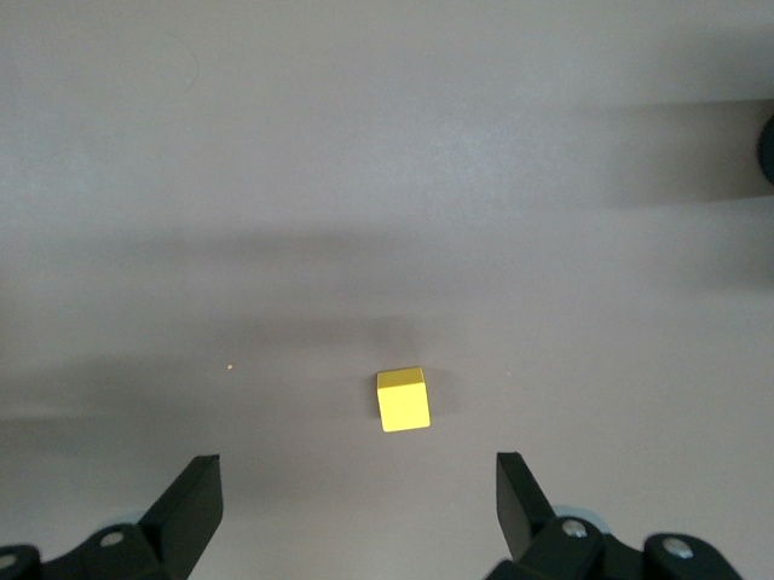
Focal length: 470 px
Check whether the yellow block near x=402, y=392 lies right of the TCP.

Yep

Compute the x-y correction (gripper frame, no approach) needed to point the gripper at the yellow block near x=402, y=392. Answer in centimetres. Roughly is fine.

3 right; 8 down

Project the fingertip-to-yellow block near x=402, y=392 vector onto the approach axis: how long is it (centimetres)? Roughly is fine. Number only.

31

